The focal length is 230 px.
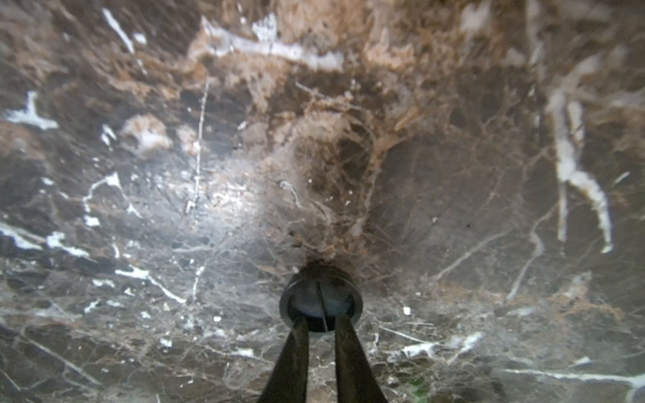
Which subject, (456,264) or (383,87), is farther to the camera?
(456,264)

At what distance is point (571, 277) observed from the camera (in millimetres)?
109

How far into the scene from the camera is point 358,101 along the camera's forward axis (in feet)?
0.246

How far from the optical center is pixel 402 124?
0.078m

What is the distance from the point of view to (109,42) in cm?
6.6

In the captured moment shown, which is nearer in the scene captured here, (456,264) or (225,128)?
(225,128)

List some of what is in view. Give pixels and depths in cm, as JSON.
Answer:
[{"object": "black plug", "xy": [319, 296], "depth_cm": 10.4}]

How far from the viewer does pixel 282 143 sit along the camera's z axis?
0.260ft

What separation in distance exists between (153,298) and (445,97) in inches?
5.72

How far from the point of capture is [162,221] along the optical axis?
9.0cm

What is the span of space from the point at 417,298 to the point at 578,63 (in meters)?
0.101

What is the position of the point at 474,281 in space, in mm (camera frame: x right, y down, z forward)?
(74, 36, 108)

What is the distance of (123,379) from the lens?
130 millimetres

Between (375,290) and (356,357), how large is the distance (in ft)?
0.135

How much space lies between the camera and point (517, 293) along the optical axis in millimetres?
112

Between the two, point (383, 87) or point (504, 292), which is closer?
point (383, 87)

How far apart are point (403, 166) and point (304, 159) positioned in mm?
37

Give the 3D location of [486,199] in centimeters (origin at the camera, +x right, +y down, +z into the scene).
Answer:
(6.6, 0.0, 9.1)
